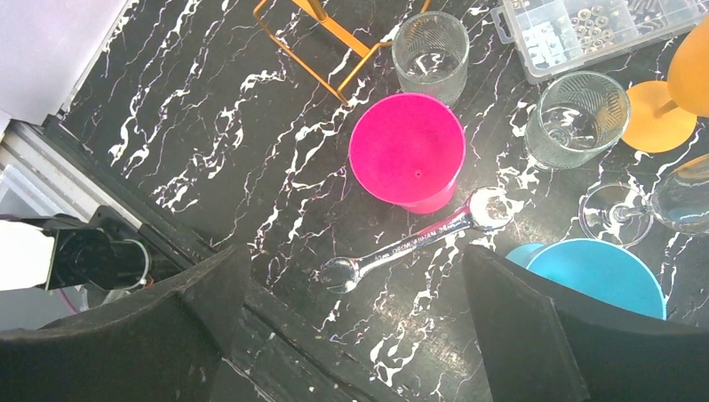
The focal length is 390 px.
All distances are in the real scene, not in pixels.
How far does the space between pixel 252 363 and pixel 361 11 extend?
454 mm

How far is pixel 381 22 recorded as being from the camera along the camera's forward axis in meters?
0.473

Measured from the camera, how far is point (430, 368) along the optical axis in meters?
0.415

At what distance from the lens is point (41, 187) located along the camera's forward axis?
1.908 feet

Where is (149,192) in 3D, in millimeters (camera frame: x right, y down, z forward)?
(-281, -12, 530)

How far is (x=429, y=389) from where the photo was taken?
0.413 meters

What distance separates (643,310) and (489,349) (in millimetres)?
189

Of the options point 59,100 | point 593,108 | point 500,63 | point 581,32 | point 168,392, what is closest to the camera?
point 168,392

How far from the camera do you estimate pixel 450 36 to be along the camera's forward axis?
14.12 inches

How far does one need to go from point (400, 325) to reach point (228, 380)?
0.222m

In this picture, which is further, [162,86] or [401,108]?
[162,86]

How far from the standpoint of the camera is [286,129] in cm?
48.9

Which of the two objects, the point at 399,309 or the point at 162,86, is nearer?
the point at 399,309

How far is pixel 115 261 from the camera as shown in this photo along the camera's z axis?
44.2 cm

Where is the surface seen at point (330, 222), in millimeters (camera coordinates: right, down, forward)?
(-28, 26, 461)

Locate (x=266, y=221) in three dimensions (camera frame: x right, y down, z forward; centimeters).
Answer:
(-10.9, 2.6, 48.2)

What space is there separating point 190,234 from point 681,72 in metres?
0.532

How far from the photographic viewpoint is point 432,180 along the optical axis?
0.281m

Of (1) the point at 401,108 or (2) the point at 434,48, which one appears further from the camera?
(2) the point at 434,48

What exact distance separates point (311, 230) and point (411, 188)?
0.696 feet

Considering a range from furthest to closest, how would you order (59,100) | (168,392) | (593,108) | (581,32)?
(59,100) → (581,32) → (593,108) → (168,392)

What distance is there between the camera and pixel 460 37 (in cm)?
34.5
